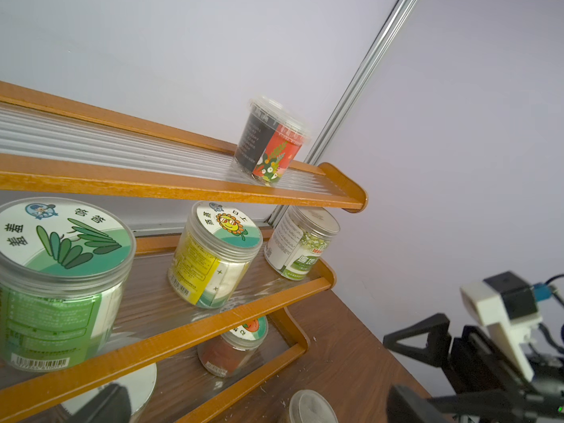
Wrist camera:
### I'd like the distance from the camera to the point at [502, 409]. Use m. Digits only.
0.234

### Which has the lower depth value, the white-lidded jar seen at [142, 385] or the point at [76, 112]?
point at [76, 112]

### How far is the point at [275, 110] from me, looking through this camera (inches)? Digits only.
10.1

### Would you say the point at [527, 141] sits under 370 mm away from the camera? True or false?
false

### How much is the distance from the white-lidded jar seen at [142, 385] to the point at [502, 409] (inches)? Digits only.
12.2

